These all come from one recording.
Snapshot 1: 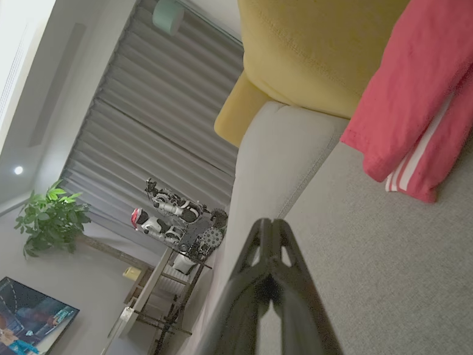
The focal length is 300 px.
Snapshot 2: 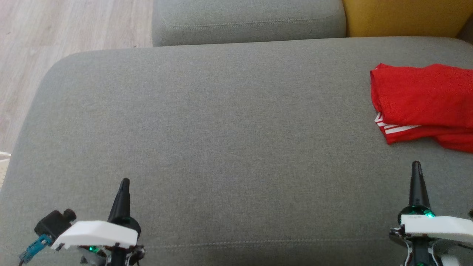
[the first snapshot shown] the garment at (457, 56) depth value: 0.20 metres.
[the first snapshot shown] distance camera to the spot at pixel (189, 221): 3.25 metres.
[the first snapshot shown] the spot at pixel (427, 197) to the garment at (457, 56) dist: 0.10 metres.
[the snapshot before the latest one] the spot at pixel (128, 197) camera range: 4.14 metres.
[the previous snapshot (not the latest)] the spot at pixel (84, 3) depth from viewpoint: 3.22 metres.
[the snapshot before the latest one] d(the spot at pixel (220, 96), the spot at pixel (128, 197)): 1.80 metres.
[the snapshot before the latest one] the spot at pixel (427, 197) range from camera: 0.20 metres.
